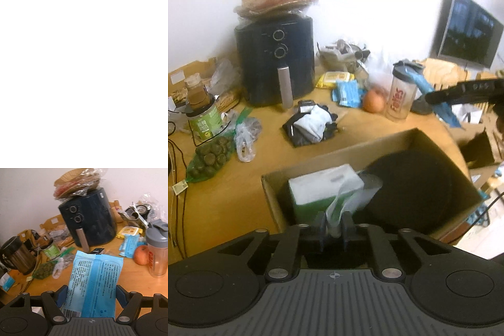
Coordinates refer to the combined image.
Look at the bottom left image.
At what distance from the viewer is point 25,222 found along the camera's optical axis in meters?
1.15

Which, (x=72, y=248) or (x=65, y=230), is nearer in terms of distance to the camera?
(x=72, y=248)

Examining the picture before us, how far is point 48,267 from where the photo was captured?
564 millimetres

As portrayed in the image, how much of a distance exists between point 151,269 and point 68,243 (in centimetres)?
54.3

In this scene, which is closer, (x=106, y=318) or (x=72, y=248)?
(x=106, y=318)

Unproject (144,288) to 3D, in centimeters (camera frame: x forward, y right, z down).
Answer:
(30.9, 19.7, 11.8)

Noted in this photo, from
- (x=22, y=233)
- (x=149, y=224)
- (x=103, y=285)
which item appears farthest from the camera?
(x=22, y=233)

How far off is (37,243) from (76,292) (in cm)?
90.7

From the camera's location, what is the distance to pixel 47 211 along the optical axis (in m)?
0.98

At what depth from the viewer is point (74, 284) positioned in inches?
5.52

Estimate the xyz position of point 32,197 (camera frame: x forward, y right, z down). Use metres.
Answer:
(0.912, -0.508, -0.538)

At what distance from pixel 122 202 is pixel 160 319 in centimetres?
80.9

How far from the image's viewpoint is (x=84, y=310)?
118 mm

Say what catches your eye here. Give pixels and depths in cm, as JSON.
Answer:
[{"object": "blue wipes packet", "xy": [95, 280], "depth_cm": 14.2}, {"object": "wooden table", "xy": [167, 288], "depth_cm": 26.8}, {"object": "shaker bottle", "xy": [158, 249], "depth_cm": 24.1}, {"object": "black air fryer", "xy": [93, 221], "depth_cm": 49.8}, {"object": "apple", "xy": [140, 255], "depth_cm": 36.1}]

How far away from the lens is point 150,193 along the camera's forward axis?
0.59m

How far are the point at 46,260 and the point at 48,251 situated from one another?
104 mm

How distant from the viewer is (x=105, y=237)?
554mm

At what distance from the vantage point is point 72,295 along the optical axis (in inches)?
5.10
